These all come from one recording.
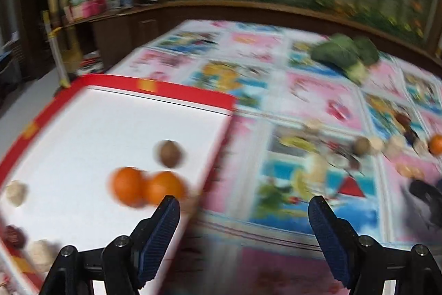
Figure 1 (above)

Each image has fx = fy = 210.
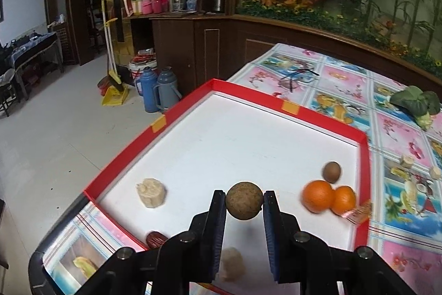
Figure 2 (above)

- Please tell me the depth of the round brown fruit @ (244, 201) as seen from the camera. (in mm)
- About 109 millimetres
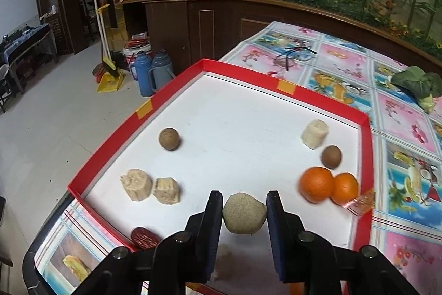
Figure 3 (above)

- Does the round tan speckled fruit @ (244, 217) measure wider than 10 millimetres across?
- Yes
